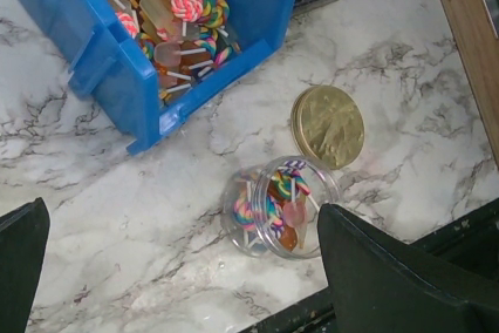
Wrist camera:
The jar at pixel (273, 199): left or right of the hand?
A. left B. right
B
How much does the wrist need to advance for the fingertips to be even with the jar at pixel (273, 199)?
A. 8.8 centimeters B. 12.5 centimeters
B
